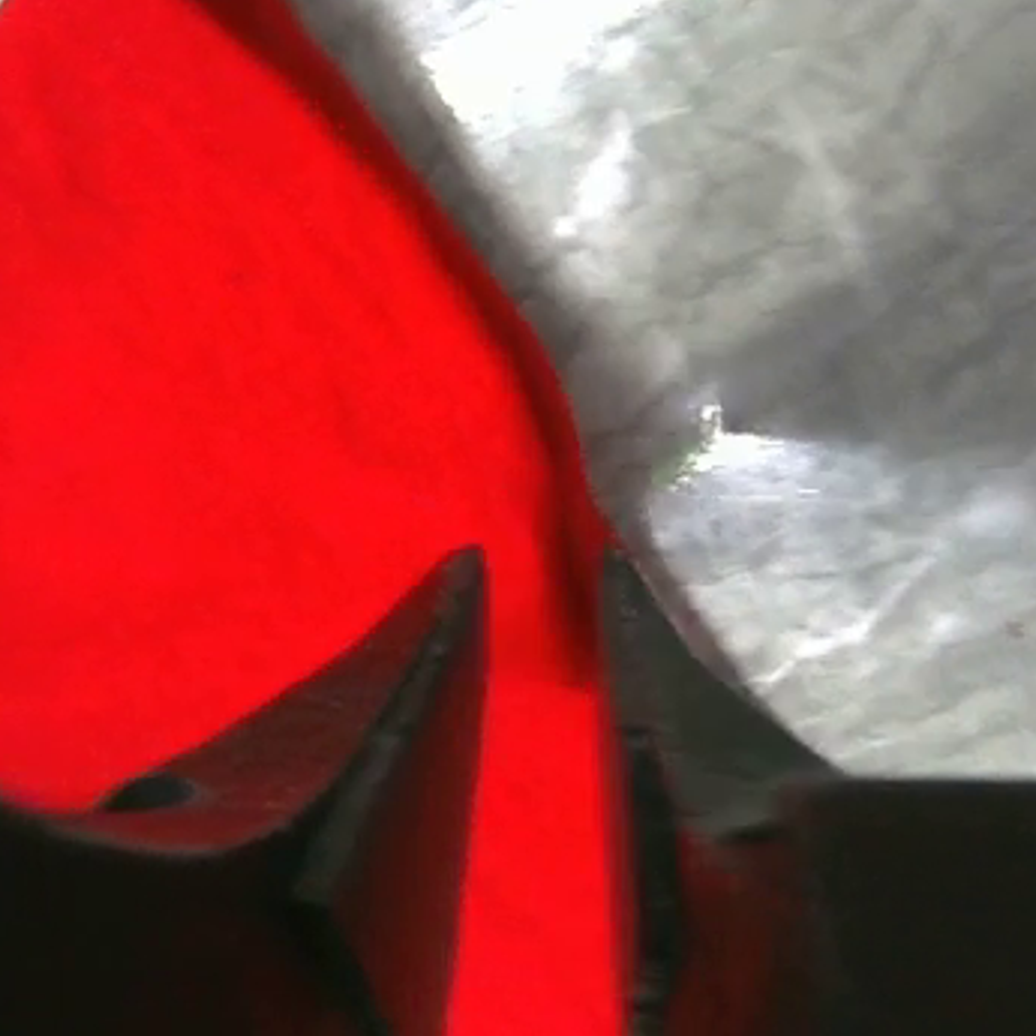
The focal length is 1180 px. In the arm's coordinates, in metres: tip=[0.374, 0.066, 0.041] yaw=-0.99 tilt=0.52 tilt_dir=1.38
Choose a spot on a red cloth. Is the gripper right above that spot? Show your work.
Red cloth: at (145, 379)
Where the gripper would land: (619, 470)
Offset right in the image ≈ -0.081 m
Offset up in the image ≈ 0.003 m
Image right, in the arm's axes = (cos(yaw), sin(yaw)) = (cos(-0.99), sin(-0.99)) = (0.549, -0.836)
Image up, in the arm's axes = (-sin(yaw), cos(yaw)) = (0.836, 0.549)
Move = offset right * image right + offset up * image up = -0.081 * (0.549, -0.836) + 0.003 * (0.836, 0.549) = (-0.042, 0.069) m
New position = tip + move = (0.374, 0.066) + (-0.042, 0.069) = (0.332, 0.135) m
Length of the move = sqrt((-0.042)^2 + 0.069^2) = 0.081 m
Lined up (within 0.02 m)? 0.081 >= 0.02, so no
